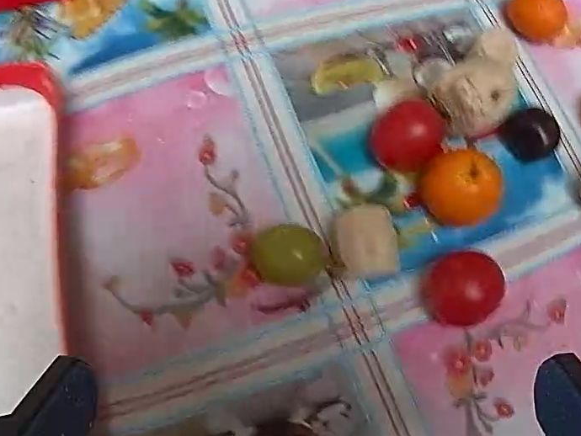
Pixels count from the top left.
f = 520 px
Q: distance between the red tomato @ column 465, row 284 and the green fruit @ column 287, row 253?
about 0.070 metres

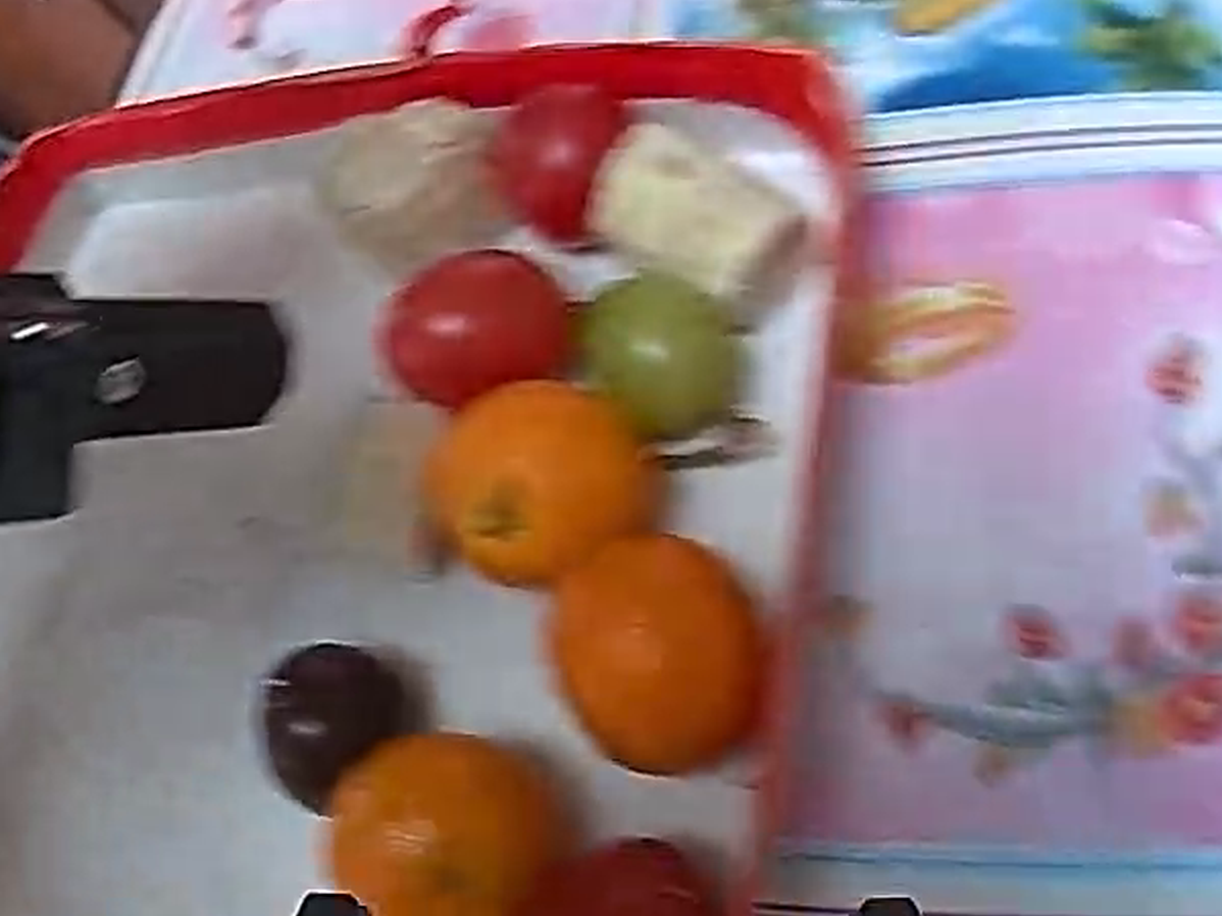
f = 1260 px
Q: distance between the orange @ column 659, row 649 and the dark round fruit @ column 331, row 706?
about 0.057 metres

